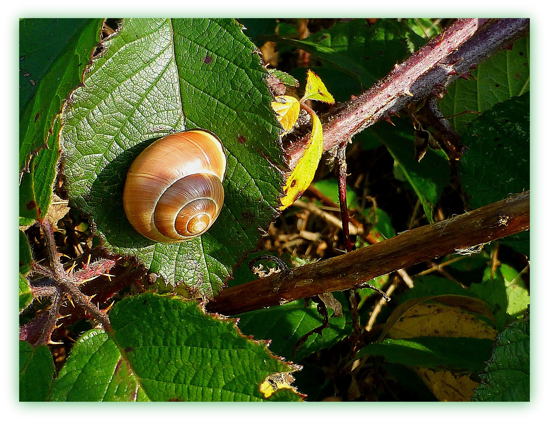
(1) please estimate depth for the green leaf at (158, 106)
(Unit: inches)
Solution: 5.5
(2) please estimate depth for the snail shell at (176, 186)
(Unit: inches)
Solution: 5.3
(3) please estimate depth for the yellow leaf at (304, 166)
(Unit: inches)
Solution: 5.6
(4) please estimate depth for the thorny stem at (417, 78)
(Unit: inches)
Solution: 6.1
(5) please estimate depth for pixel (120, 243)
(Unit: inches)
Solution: 5.5
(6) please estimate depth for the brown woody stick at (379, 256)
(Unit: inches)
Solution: 5.5
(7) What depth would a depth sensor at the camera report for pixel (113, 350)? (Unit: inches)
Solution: 5.5
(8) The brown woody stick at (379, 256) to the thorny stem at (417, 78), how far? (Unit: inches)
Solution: 1.6
